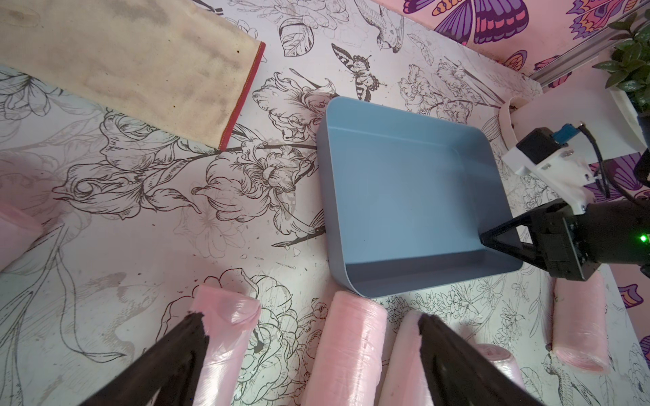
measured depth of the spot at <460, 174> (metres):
0.342
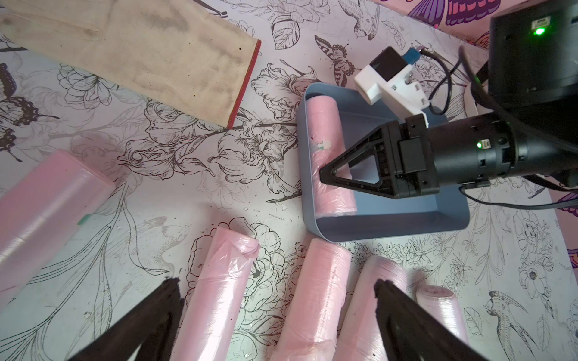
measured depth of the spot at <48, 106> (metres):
0.192
